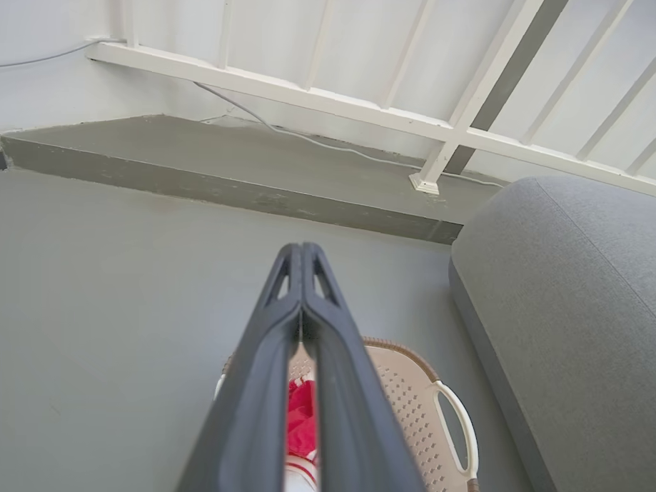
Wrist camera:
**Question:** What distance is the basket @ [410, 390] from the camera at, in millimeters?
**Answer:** 496 mm.

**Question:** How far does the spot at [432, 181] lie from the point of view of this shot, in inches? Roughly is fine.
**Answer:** Estimated at 39 in.

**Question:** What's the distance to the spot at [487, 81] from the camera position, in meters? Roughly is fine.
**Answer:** I'd say 0.81 m.

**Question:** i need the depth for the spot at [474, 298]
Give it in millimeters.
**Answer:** Looks like 655 mm.

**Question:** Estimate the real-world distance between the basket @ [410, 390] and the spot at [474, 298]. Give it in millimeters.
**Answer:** About 240 mm apart.

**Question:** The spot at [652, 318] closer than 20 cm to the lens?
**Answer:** no

